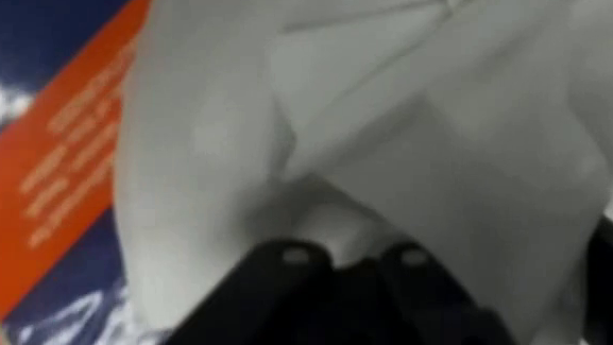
Work out how far the napkin seen at (445,17) is from the camera's viewpoint. A rough figure will do. Reply in plain English. From the viewpoint of this photo, the napkin seen at (445,17) is 151 millimeters away.
Which has more distance from the camera: the spot at pixel (450,331) or the spot at pixel (540,307)? Reply in plain English. Comparing the spot at pixel (540,307) with the spot at pixel (450,331), the object at greater depth is the spot at pixel (540,307).
So is the spot at pixel (537,179) further from the camera than 300 millimeters, would you say? True or false? False
Camera-to-spot at pixel (498,211) range? A rough figure will do. Reply in plain English. The range from the camera to the spot at pixel (498,211) is 144 millimeters.
I'd like the distance from the camera to the spot at pixel (357,85). A rough figure will do. Reply in plain English. The camera sees the spot at pixel (357,85) at a depth of 152 millimeters.
Estimate, in the real 3D scene, the distance from the napkin seen at (445,17) to the spot at pixel (357,85). A rough figure will do. Reply in plain English. The Euclidean distance from the napkin seen at (445,17) to the spot at pixel (357,85) measures 22 millimeters.
Determine whether the spot at pixel (540,285) is located at a distance greater than 200 millimeters from the camera. True or false? False
